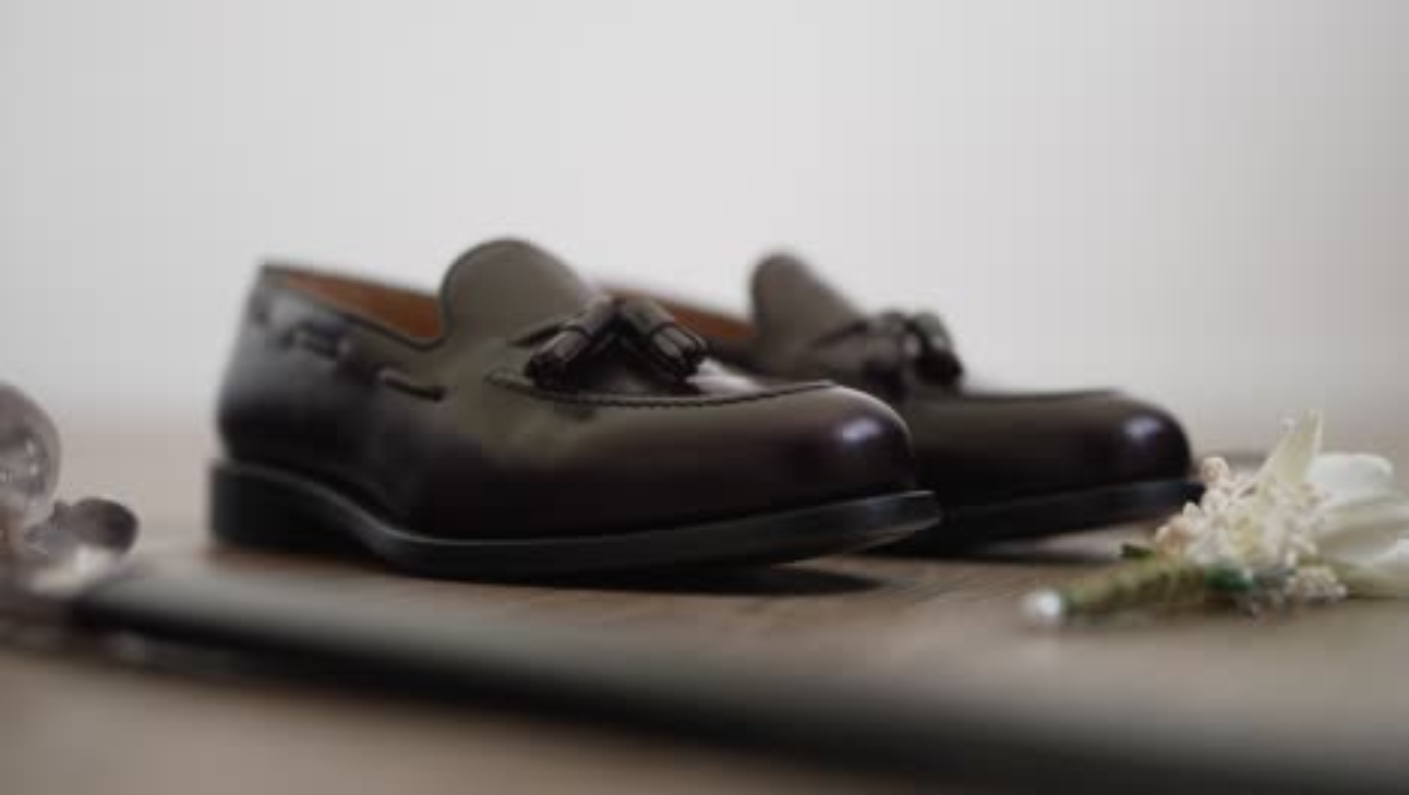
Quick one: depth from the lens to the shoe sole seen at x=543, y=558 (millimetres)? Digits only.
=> 851
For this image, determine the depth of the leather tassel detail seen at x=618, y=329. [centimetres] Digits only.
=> 86.5
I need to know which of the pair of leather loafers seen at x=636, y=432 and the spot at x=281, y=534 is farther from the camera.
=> spot at x=281, y=534
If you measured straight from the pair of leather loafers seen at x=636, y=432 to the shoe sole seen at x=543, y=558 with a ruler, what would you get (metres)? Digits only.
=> 0.054
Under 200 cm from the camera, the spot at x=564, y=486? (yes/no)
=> Yes
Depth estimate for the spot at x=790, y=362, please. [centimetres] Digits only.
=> 104.9
